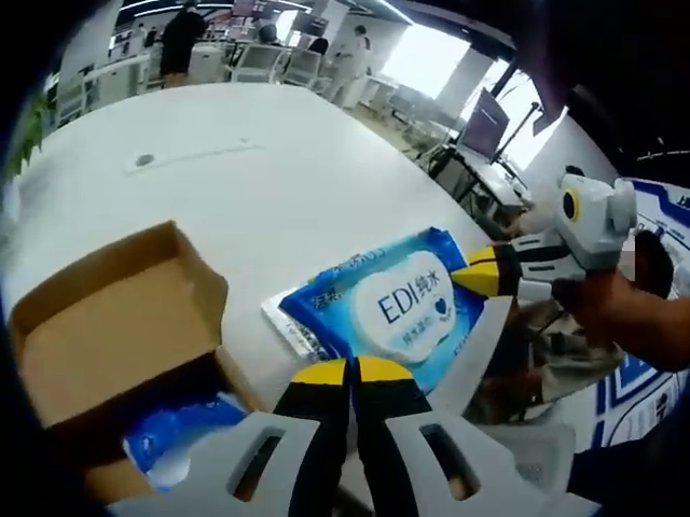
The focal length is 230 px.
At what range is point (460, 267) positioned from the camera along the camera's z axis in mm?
201

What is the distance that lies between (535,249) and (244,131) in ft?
1.822

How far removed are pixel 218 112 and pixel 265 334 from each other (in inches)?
22.83

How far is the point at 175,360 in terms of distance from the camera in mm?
87

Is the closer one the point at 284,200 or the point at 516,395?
the point at 284,200

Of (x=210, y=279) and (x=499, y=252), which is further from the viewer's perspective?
(x=499, y=252)

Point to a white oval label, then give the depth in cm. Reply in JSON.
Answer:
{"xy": [392, 316], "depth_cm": 14.1}

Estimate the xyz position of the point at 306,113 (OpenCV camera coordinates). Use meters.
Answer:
(-0.149, -0.453, 0.608)

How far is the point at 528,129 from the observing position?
268.6cm

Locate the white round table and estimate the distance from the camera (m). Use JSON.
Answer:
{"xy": [271, 161], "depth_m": 0.376}

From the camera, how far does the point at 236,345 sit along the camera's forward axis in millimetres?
183

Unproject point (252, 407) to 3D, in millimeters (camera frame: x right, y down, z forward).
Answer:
(-54, 81, 93)

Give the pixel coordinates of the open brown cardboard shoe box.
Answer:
(102, 333)

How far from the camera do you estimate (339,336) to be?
118 mm

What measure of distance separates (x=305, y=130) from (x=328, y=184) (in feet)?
0.793

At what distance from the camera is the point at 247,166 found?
342 millimetres

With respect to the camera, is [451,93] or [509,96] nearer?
[509,96]

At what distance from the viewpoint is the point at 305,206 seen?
33.6 centimetres

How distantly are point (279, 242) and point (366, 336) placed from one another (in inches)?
7.52

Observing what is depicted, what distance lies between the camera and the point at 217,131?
37.5 cm
